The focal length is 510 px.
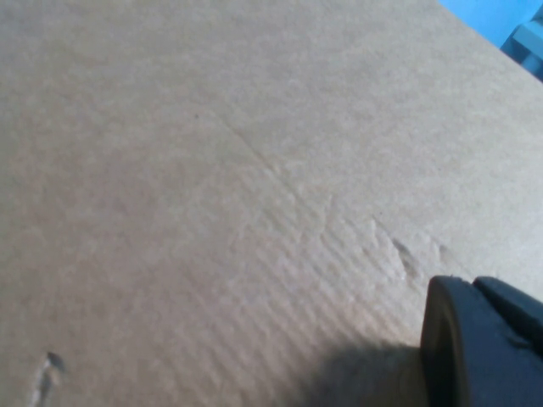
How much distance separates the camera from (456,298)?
10.2 cm

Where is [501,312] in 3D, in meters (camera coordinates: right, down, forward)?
(0.045, 0.020, 0.099)

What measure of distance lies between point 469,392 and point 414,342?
49mm

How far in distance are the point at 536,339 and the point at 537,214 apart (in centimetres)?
8.9

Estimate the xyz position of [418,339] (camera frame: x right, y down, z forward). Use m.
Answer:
(0.036, 0.031, 0.123)

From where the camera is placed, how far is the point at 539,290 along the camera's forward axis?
144 mm

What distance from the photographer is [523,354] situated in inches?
3.34

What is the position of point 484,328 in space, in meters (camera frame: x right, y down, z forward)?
(0.039, 0.021, 0.092)

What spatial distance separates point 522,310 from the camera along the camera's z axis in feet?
0.308

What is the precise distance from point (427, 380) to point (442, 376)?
13mm

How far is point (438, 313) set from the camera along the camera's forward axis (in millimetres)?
106

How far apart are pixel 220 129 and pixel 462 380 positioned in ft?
0.312

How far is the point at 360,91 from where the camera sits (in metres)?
0.179

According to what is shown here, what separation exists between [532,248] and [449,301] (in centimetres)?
6.8

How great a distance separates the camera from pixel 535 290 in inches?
5.64

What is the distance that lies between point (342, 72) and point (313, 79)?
0.015 m

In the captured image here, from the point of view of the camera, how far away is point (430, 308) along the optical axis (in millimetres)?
112

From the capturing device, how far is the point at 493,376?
0.078 meters
